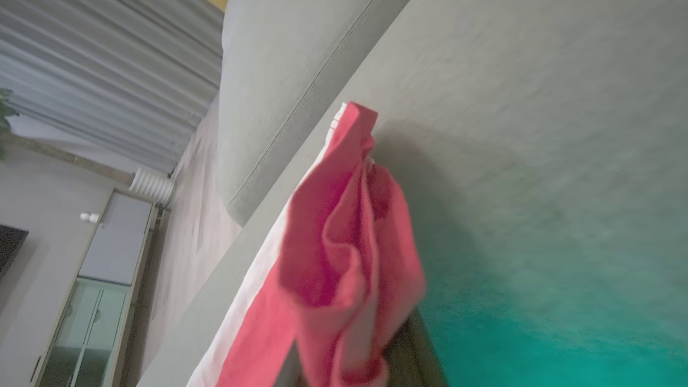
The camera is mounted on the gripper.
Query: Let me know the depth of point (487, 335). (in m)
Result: I'd estimate 0.085m.
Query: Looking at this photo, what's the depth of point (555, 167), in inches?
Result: It's 3.4in away.
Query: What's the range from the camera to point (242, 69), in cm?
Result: The camera is 62.2cm from point (242, 69).
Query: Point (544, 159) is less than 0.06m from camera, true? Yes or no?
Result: no
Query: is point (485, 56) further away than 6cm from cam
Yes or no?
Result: yes
